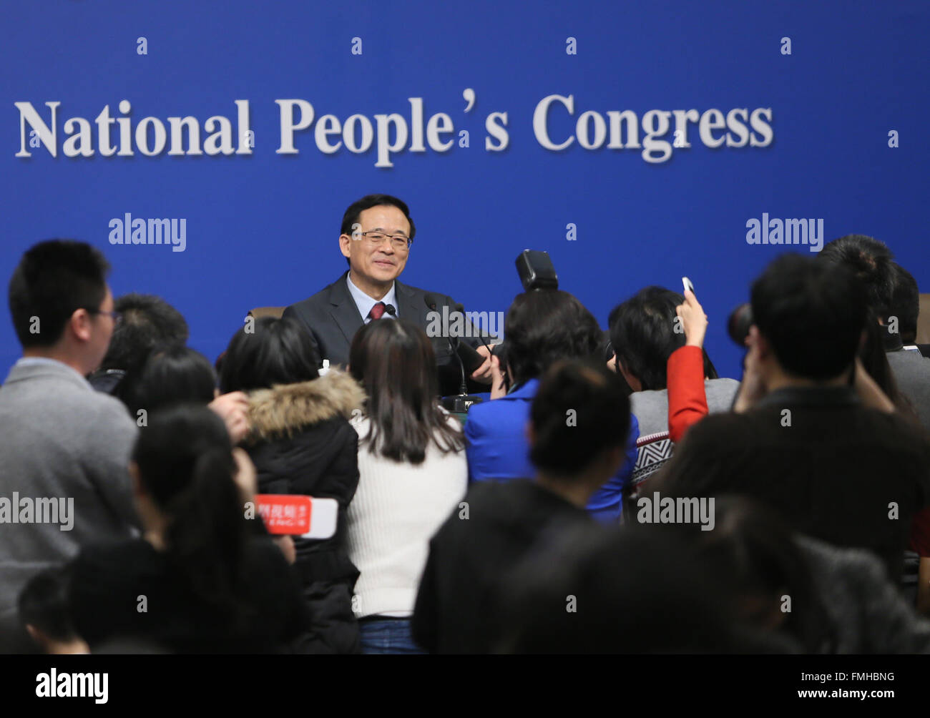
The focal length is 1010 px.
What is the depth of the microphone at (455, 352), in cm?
318.6
